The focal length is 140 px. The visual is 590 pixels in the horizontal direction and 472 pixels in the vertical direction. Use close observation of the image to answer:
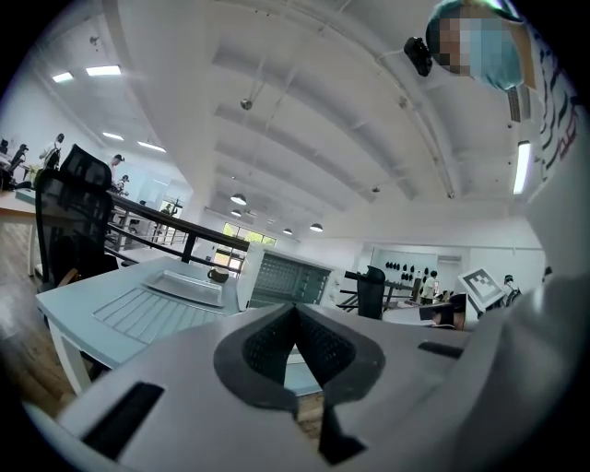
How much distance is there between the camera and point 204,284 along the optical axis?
0.567 m

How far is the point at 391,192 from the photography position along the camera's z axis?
3.515 m

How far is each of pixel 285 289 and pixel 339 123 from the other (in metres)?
3.008

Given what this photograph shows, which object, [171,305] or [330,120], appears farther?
[330,120]

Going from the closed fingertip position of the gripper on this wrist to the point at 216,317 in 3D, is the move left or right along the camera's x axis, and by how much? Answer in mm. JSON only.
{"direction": "left", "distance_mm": 251}

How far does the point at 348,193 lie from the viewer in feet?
14.295

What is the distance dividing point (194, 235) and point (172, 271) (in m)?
0.378

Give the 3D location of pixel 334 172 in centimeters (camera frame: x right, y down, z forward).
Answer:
(115.6, -180.5, 365.7)

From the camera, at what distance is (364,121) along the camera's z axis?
197.9cm

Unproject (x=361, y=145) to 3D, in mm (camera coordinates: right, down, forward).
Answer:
(1431, -1912, 2435)

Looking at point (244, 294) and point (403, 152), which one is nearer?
point (244, 294)

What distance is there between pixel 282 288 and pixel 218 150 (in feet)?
14.761

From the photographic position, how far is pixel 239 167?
4057mm

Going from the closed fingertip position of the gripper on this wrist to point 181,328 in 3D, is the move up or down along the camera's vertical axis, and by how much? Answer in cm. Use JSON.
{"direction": "down", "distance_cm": 17.7}

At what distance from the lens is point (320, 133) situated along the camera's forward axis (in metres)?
2.603

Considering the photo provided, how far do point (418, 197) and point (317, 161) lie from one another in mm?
3129

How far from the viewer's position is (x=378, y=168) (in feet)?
9.629

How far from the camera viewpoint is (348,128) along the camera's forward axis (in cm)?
225.4

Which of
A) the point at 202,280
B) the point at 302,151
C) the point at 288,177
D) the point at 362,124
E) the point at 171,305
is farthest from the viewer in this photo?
the point at 288,177

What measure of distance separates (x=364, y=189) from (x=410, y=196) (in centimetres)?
139.8

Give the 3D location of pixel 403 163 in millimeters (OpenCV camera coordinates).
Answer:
(2527, -1680, 2497)

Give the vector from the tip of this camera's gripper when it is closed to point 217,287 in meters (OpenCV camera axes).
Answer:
(-0.368, 0.186, 0.481)

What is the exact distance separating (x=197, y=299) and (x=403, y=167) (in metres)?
4.122

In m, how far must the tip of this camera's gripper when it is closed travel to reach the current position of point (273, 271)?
0.664

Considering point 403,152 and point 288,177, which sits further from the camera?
point 288,177

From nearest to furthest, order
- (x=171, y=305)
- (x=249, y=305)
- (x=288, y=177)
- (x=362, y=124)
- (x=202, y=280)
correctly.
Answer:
(x=171, y=305), (x=249, y=305), (x=202, y=280), (x=362, y=124), (x=288, y=177)

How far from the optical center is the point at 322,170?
12.155 feet
